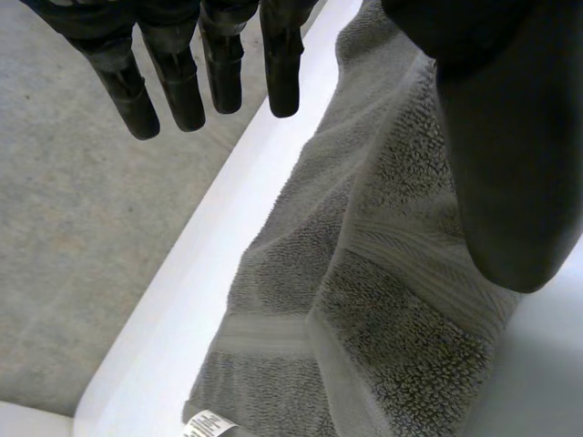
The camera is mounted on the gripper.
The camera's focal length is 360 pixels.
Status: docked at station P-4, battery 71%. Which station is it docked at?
Station P-4
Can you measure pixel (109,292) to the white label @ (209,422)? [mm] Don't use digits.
four hundred sixty-eight millimetres
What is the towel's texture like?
It has a looped, fuzzy pile with smoother woven bands across it.
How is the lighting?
The scene is well lit, with the white surface looking very bright in places.
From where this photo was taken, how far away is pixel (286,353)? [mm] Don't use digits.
two hundred fifty-two millimetres
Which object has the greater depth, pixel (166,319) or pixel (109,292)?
pixel (109,292)
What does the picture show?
Black robotic fingers hover over a grey towel lying on a white surface, with a mottled grey floor beyond.
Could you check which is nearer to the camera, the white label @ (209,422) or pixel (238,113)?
the white label @ (209,422)
